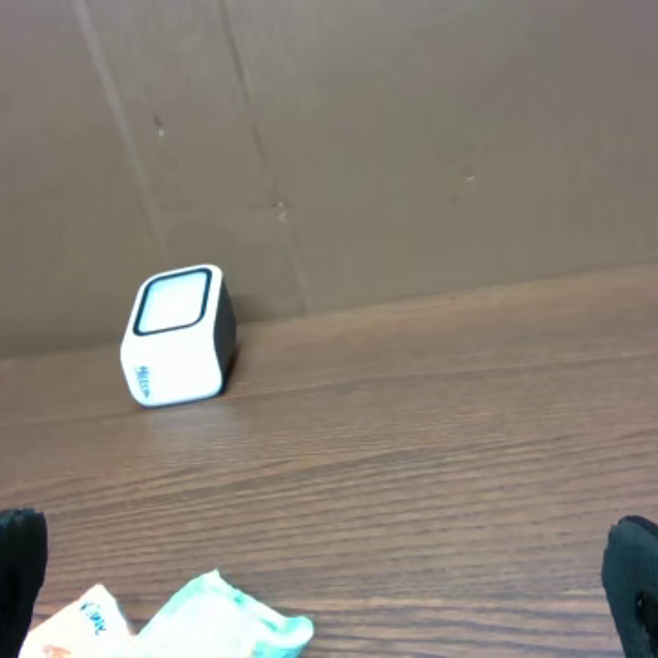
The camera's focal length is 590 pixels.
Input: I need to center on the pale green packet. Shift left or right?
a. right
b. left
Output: b.
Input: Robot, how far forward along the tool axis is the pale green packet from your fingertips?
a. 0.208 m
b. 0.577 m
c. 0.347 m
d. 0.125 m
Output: d.
